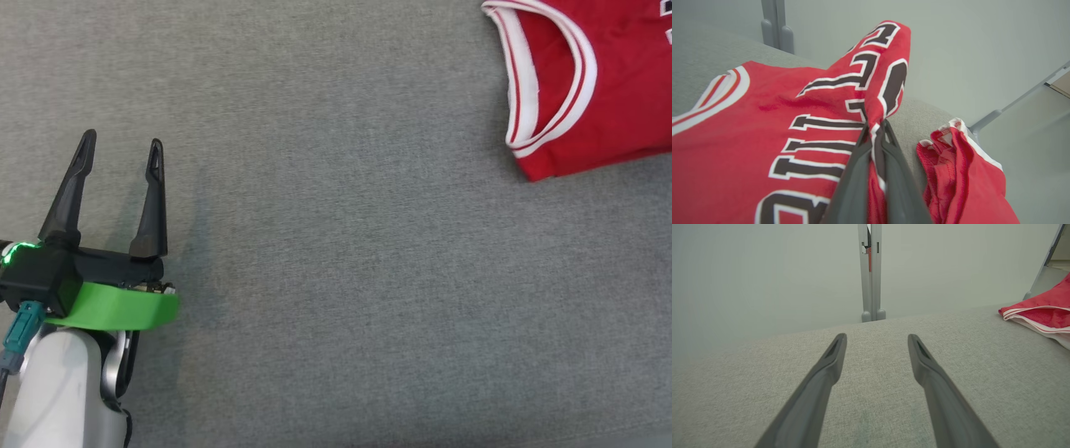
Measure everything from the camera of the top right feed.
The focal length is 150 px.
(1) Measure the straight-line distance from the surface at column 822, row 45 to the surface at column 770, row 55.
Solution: 33.4 cm
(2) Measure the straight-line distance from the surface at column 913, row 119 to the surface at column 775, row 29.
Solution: 57.6 cm
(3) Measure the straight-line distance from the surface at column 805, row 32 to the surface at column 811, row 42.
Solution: 3.9 cm
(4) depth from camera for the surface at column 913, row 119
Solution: 27.7 cm
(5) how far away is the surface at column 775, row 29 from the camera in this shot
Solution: 53.2 cm
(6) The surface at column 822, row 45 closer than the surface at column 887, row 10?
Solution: no
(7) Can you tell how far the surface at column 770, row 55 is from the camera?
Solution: 25.8 cm
